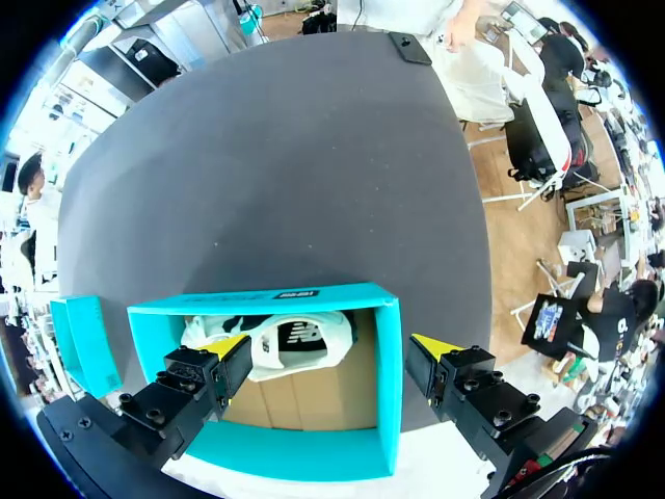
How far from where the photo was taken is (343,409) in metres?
0.330

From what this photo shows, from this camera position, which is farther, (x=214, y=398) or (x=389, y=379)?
(x=389, y=379)

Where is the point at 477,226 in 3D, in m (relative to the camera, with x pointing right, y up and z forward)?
(0.270, 0.053, 0.337)

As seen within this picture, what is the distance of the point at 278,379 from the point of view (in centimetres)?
33.7

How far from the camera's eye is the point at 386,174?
1.133 feet

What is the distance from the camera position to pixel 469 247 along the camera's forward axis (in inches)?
13.25

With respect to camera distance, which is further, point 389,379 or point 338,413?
point 338,413

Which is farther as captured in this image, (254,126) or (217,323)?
(254,126)

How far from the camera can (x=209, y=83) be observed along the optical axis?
36.8cm

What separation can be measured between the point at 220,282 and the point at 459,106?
1170 millimetres

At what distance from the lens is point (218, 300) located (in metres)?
0.262

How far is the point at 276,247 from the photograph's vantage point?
0.349 m

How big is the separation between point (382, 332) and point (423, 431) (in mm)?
308

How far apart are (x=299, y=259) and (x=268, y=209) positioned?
0.325 feet

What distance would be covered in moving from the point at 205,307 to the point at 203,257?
168 millimetres

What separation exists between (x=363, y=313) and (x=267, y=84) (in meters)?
0.502

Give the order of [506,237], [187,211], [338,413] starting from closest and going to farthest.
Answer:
[338,413], [187,211], [506,237]

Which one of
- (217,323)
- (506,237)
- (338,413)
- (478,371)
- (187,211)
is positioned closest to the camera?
(478,371)

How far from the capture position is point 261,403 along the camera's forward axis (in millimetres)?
336

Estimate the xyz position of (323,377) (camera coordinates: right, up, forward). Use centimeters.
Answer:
(-1.2, -21.0, 33.4)

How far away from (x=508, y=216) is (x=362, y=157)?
1.350 metres

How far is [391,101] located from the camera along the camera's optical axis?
13.72 inches

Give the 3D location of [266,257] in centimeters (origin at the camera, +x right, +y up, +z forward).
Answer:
(-10.4, -0.4, 34.9)
